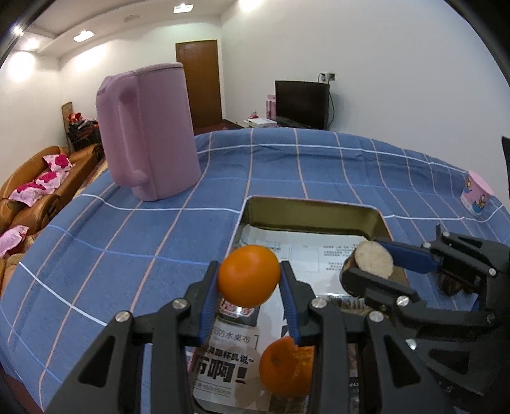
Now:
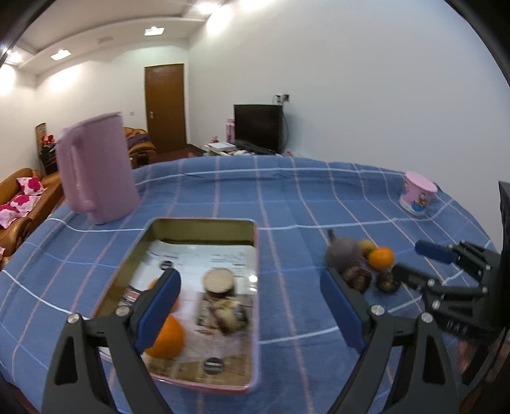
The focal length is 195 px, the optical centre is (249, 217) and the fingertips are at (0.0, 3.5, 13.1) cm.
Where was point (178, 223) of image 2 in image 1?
[281, 204]
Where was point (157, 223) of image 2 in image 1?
[253, 202]
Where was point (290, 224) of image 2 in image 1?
[388, 213]
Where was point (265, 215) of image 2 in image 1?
[359, 200]
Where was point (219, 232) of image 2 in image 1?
[333, 218]
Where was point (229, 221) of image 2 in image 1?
[345, 206]
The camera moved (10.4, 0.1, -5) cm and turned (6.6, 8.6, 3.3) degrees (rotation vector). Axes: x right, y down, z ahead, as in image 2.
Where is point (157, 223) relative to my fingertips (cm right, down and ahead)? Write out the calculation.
Match in image 1: (253, 202)
Lens distortion: too large to triangulate
Depth ≈ 25.6 cm
Right of the camera ≈ -13.1 cm
Down from the camera ≈ 0.7 cm
From the fingertips = (right, down, depth) - fingertips = (-13.1, 0.7, 25.6) - (0.0, 3.5, 13.1) = (-13.1, -2.8, 12.5) cm
Between the fingers? no
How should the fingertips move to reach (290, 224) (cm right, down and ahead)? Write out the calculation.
Match in image 1: (388, 213)
Lens distortion: too large to triangulate
Depth ≈ 32.6 cm
Right of the camera = (x - centre x) * depth / focal length = (290 - 249) * 32.6 / 195 = 6.9 cm
Down from the camera = (y - centre y) * depth / focal length = (224 - 217) * 32.6 / 195 = 1.2 cm
From the fingertips = (right, down, depth) - fingertips = (6.9, 1.2, 32.6) - (0.0, 3.5, 13.1) = (6.9, -2.3, 19.5) cm
Between the fingers? no
